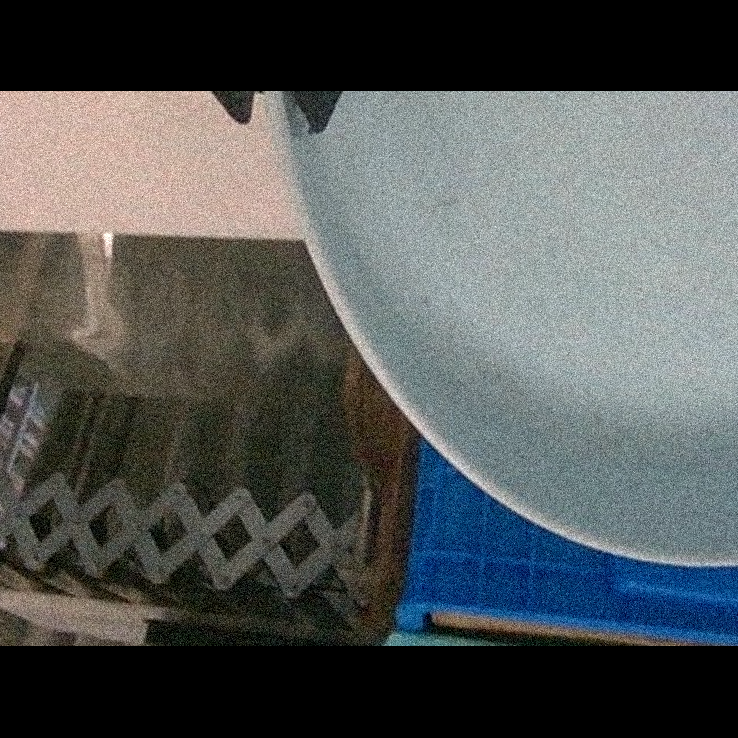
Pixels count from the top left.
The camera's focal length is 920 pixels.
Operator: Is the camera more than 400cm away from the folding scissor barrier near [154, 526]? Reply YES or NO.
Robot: NO
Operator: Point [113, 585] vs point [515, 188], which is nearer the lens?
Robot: The closer one is point [515, 188].
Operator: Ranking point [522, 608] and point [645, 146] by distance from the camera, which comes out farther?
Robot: Point [522, 608], I'd say.
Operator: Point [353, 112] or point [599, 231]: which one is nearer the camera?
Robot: Point [353, 112] sits closer.
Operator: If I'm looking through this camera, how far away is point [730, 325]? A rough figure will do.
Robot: Somewhere near 15cm.
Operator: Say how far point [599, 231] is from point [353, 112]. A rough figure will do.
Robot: I get 4cm.
